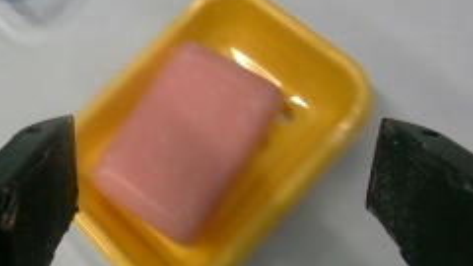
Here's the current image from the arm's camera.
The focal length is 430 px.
For the pink soap, is its width over 100 mm?
No
Would you mind estimating how wide the yellow soap dish is? Report lengths in mm. Just the number.
92
the pink soap vs the yellow soap dish, which is further away
yellow soap dish
Do you think the yellow soap dish or the pink soap is bigger in real life?
yellow soap dish
